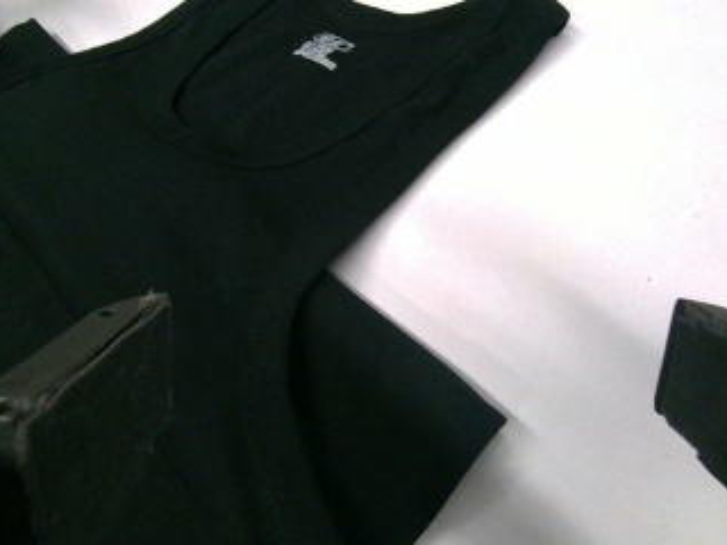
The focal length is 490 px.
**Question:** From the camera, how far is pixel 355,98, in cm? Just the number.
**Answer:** 23.8

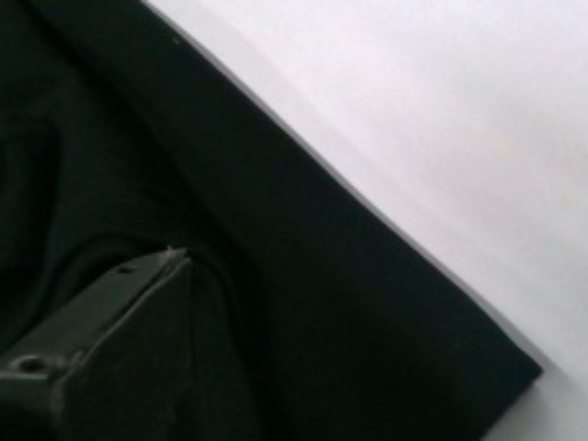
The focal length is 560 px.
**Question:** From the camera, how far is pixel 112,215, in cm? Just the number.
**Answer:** 14.5

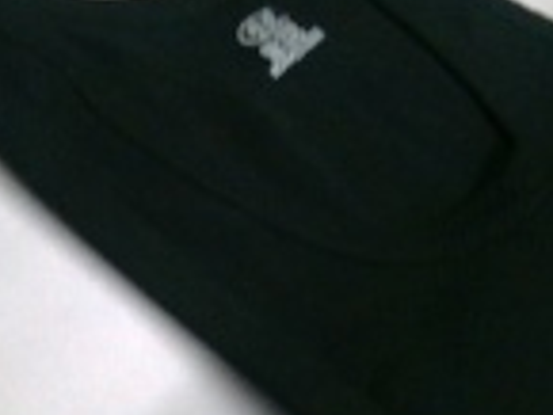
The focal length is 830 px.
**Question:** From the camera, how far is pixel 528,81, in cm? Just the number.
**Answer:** 31.4

